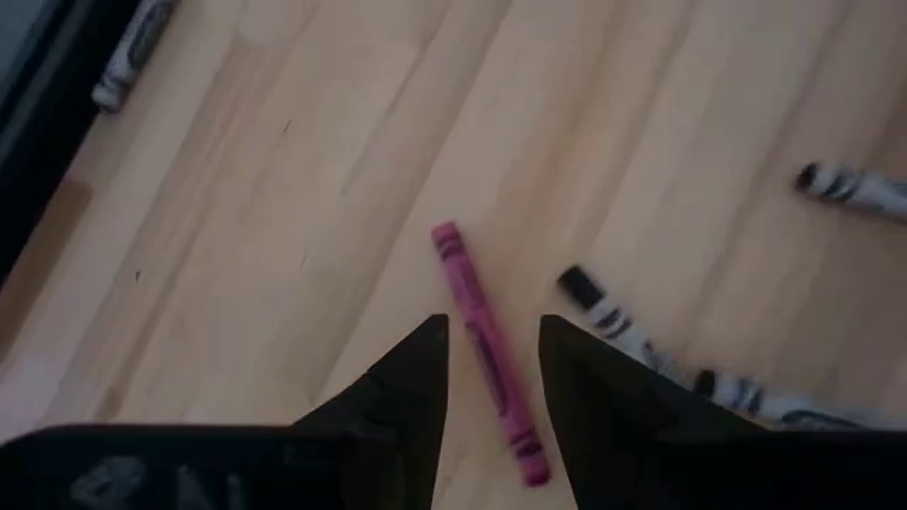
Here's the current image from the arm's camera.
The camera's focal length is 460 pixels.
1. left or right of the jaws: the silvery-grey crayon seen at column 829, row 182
Right.
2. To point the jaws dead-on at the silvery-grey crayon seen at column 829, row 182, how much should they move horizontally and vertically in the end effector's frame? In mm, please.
Right by 93 mm; up by 32 mm.
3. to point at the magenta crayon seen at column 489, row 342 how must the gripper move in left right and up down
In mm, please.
Left by 1 mm; down by 13 mm.
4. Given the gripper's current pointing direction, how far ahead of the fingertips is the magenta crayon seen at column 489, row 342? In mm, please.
22 mm.
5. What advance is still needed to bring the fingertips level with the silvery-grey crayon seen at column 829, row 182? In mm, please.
30 mm.
